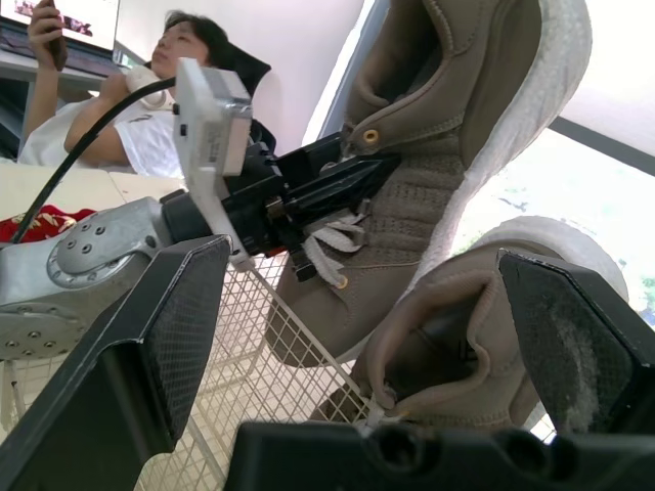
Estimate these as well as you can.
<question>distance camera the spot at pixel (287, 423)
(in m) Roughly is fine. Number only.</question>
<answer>0.05</answer>
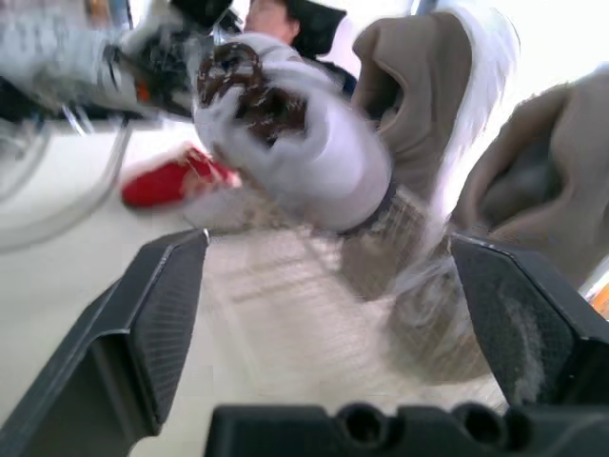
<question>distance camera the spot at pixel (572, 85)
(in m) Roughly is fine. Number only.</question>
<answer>0.17</answer>
